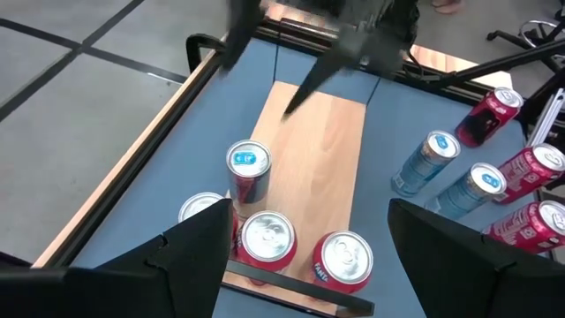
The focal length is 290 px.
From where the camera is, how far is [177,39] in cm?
205.5

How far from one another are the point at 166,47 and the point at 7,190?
1241 mm

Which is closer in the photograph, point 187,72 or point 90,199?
point 90,199

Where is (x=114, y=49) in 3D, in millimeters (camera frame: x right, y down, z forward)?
(-1152, -761, 1910)

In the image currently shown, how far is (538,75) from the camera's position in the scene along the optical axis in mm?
2189

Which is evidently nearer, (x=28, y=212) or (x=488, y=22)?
(x=28, y=212)

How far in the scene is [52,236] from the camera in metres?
1.21

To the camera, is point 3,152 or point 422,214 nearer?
point 422,214

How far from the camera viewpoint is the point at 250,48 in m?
0.73

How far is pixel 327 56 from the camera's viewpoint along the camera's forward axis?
23.1 cm

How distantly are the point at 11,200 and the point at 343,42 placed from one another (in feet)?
5.49

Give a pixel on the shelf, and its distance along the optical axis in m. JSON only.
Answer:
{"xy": [327, 151], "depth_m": 0.514}

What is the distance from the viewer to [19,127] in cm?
148.4

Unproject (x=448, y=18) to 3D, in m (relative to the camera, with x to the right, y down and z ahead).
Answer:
(1.477, -1.288, 2.550)

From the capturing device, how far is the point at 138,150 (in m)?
0.50

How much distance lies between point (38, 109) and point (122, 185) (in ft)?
5.22

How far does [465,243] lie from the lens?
69 millimetres

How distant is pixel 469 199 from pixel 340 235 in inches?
9.80
